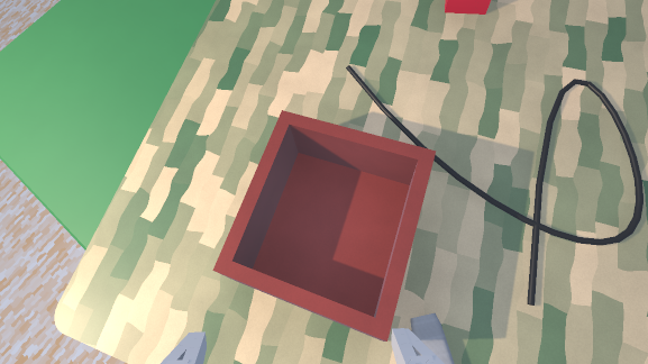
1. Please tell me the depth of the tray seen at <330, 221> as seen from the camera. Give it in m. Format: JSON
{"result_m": 0.260}
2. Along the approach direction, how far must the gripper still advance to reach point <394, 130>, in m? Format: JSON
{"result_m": 0.178}
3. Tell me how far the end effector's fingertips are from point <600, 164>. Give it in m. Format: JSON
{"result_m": 0.237}
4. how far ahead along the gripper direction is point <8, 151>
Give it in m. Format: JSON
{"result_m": 0.214}
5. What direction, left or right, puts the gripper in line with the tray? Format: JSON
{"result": "right"}
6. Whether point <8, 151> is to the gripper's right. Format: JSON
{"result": false}
